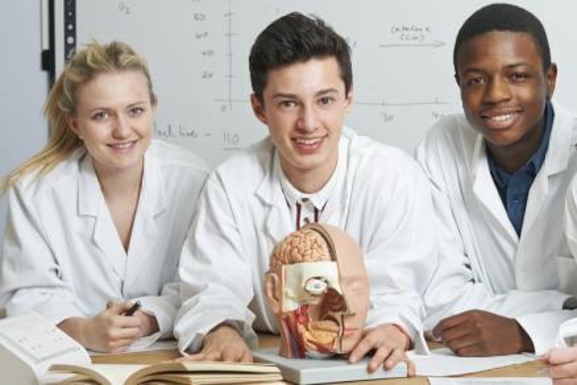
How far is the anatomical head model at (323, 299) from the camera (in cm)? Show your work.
Edges: (316, 223), (316, 358)
True span ≈ 23.6 cm
Apparent span = 358 - 223 = 135 px
Focal length ≈ 1050 px
Distance = focal length * true span / apparent span = 1050 * 23.6 / 135 = 183.6 cm
